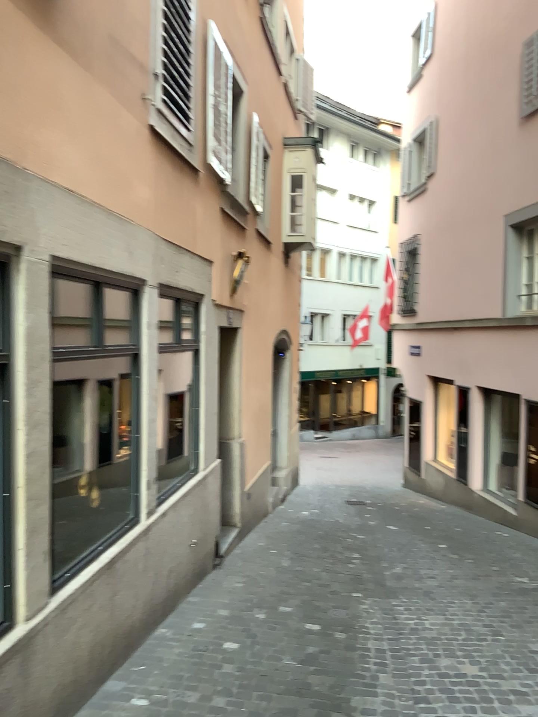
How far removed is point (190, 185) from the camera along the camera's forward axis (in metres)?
4.91

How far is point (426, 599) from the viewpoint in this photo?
4992 mm

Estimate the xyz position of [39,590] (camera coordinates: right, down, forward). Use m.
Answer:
(-1.07, 1.09, 2.79)

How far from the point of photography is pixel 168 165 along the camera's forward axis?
4.46 metres

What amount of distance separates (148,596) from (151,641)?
0.93ft

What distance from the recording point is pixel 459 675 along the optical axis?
12.3ft

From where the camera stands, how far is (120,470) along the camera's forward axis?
12.7ft

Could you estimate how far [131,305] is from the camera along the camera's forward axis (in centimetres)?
400

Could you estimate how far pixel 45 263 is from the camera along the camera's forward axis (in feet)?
9.10

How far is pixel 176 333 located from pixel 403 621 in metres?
2.81

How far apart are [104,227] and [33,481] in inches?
58.6

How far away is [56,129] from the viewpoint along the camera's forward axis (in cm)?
286

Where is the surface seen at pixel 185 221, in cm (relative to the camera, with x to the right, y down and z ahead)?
(-68, -108, 478)

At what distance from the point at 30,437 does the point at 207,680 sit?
75.6 inches

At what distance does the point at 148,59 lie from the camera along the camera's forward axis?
13.2 feet

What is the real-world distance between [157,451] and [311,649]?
68.5 inches

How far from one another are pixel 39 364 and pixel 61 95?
131 centimetres

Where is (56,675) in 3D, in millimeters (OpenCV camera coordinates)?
(-1036, 1542, 2908)
